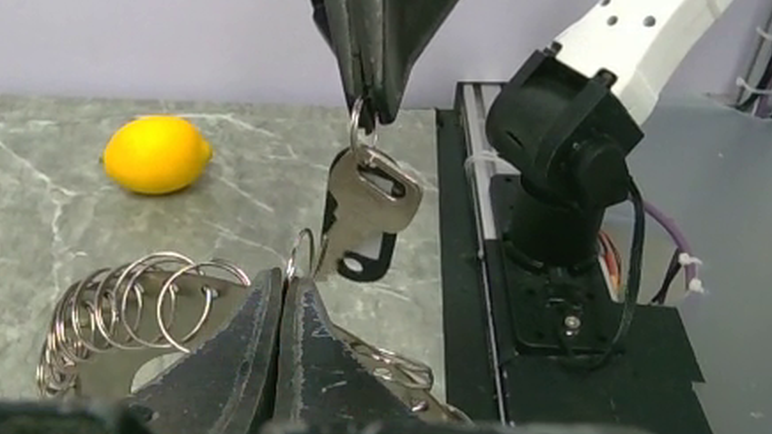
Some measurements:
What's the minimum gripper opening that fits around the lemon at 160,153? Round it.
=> roughly 3 inches
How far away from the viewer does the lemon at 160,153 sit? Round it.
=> roughly 23 inches
